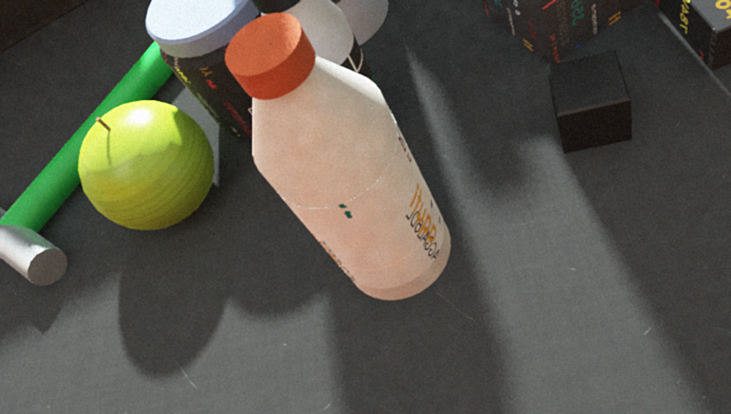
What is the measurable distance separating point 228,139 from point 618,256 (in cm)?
26.9

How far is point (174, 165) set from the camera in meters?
0.373

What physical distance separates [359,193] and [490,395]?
0.116 meters

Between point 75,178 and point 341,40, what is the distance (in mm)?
252

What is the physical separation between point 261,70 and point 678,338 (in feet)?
0.692

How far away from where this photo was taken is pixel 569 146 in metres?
0.341

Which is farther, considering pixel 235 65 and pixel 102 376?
pixel 102 376

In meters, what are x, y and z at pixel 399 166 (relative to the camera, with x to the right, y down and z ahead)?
(0.014, -0.017, 0.271)

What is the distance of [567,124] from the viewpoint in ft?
1.072

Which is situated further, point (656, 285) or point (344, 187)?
point (656, 285)

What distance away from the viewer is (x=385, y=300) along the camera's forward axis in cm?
33.9

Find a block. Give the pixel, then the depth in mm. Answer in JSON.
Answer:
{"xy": [590, 102], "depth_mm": 317}

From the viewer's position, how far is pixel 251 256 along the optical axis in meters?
0.387

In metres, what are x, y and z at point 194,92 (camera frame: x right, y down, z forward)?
(-0.109, -0.073, 0.407)

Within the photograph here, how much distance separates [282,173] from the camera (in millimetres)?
252

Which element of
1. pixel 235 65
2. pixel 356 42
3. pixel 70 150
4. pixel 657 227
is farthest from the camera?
pixel 70 150

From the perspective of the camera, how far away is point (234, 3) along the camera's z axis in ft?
1.196

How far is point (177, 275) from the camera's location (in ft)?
1.310
